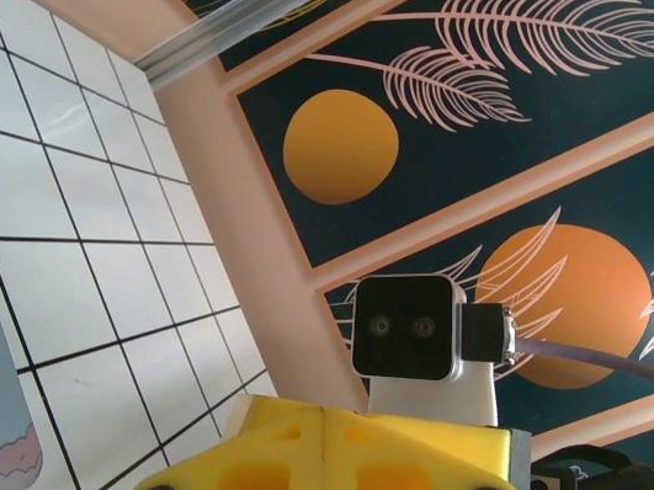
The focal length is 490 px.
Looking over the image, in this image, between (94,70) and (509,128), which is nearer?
(94,70)

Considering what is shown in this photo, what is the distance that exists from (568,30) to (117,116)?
621 mm

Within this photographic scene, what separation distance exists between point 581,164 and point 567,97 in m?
0.095

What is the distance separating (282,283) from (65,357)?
1.372 ft

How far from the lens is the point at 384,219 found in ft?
2.416

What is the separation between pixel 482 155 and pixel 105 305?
0.537 m

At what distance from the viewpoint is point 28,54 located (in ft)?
1.607

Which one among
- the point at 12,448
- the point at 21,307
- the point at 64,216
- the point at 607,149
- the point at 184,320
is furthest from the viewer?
the point at 607,149

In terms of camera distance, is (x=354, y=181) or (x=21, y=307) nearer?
(x=21, y=307)

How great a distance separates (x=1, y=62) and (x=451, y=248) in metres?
0.581

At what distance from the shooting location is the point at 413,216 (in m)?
0.728

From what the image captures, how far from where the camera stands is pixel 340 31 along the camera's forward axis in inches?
29.72

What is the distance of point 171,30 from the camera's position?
0.757m

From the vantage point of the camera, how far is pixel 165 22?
2.409 feet

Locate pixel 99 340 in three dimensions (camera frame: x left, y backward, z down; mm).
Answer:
(195, -409, 82)

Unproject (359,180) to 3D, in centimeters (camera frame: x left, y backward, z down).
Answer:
(-4.8, -74.5, -9.8)

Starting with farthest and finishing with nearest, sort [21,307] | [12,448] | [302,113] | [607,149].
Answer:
1. [302,113]
2. [607,149]
3. [21,307]
4. [12,448]

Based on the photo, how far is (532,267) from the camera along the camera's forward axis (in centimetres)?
69.2

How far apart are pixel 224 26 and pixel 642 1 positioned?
596 millimetres

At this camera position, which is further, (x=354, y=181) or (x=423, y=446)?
(x=354, y=181)

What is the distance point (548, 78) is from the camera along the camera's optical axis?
2.265ft

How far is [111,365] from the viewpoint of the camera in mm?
409

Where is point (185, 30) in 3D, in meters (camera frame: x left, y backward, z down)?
(0.224, -0.769, -0.340)
